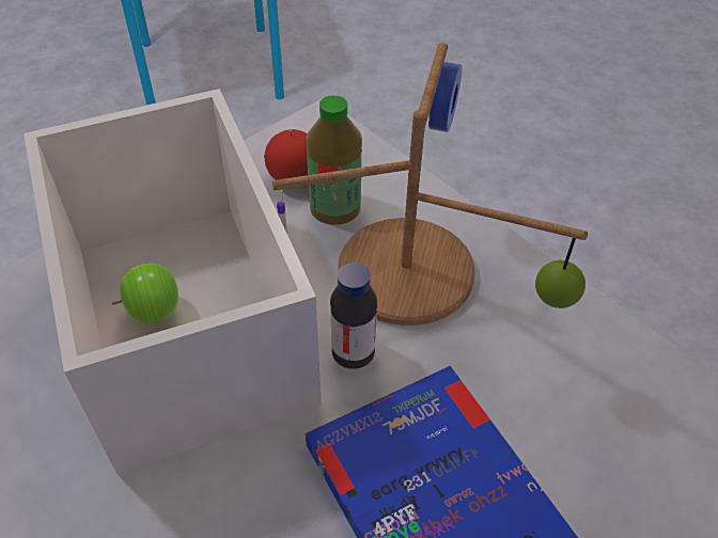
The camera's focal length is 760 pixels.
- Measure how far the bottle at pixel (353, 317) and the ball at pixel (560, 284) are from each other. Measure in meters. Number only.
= 0.19
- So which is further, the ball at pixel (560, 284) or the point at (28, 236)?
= point at (28, 236)
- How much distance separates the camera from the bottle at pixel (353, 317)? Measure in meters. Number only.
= 0.70
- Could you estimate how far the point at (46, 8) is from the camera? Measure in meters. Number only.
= 2.62
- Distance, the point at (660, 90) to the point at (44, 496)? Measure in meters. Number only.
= 2.18
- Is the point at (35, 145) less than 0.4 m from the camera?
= no
